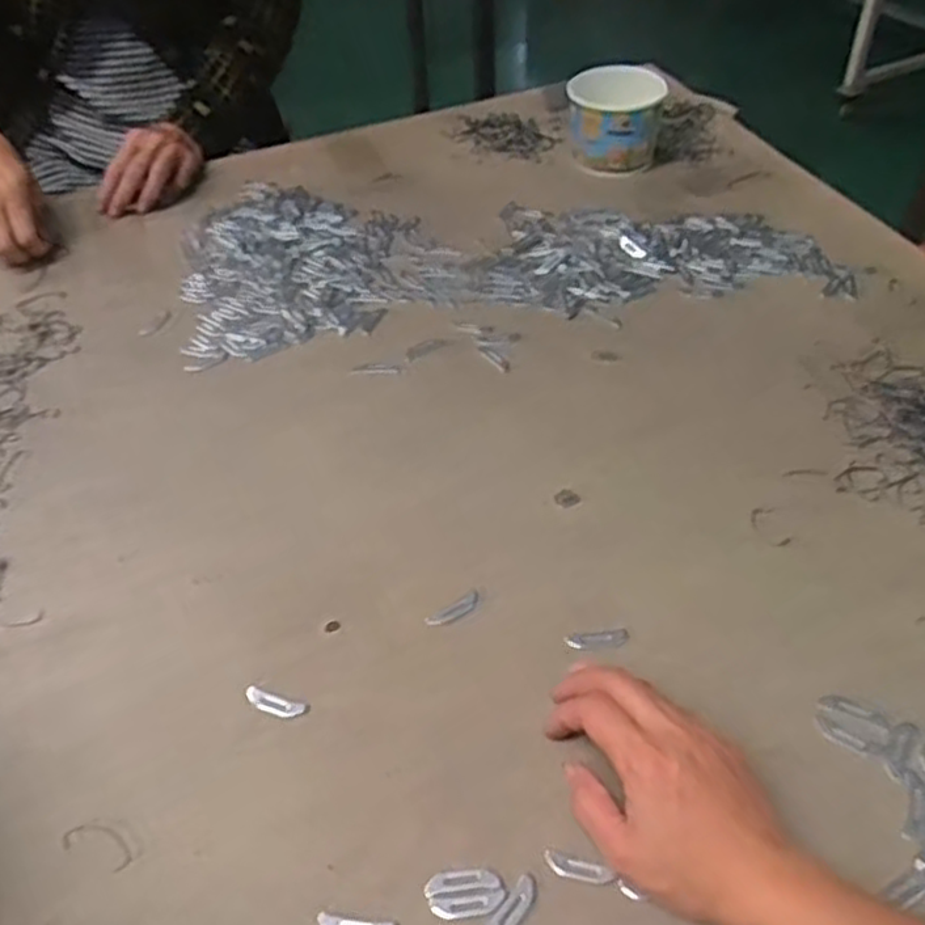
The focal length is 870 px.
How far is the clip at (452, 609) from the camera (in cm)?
51.8
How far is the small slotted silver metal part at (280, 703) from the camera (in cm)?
48.1
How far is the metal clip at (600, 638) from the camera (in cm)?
49.9
